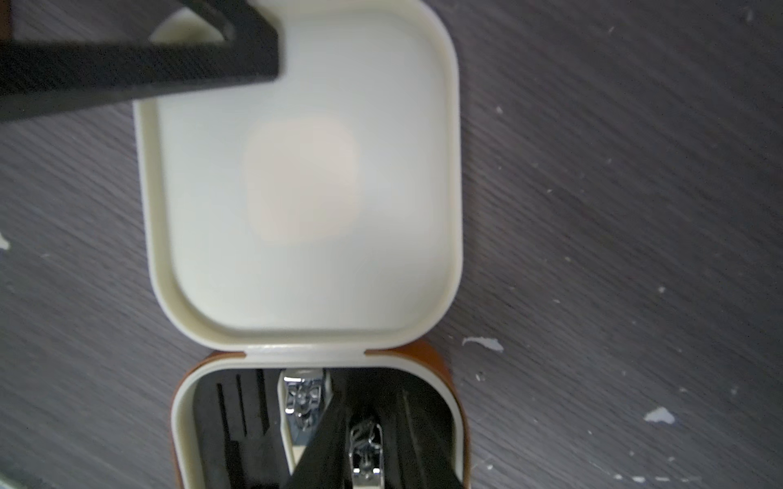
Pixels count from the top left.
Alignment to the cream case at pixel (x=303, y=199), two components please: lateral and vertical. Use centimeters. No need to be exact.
Left 3 centimetres, then up 6 centimetres.

